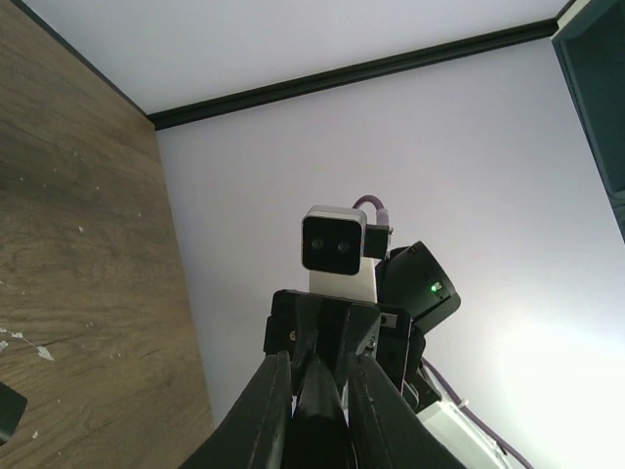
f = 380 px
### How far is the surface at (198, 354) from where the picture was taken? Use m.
0.759

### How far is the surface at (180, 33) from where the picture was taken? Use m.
0.631

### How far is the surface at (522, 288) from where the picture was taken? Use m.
0.823

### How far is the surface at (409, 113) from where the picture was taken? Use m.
0.869

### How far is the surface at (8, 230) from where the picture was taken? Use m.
0.359

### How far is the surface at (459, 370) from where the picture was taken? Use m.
0.807

